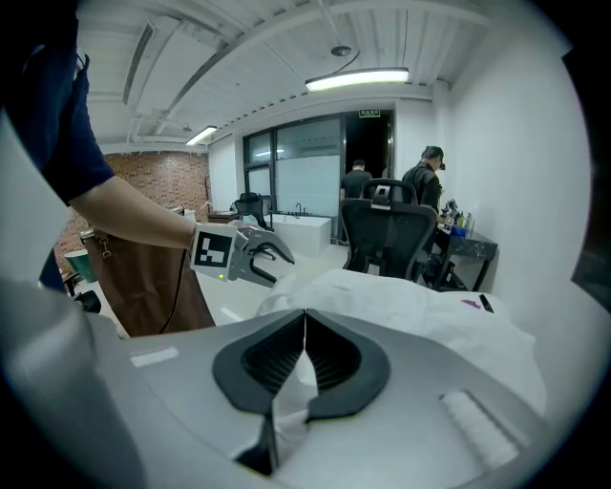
The surface at x=269, y=122 is how far from the camera, in feet? A rough figure will do. Just the number.
Answer:
9
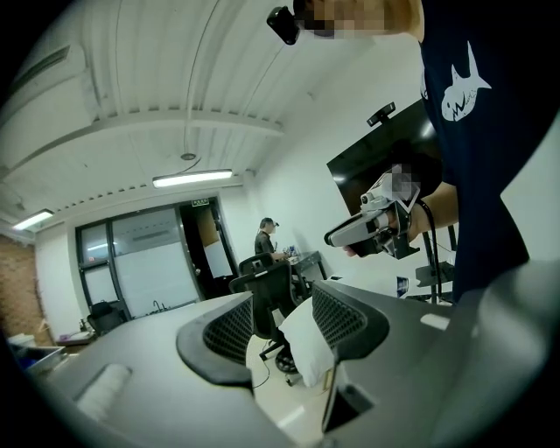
The surface at x=318, y=233 is how far from the camera, in feet? A rough figure will do. Just the number.
Answer:
6
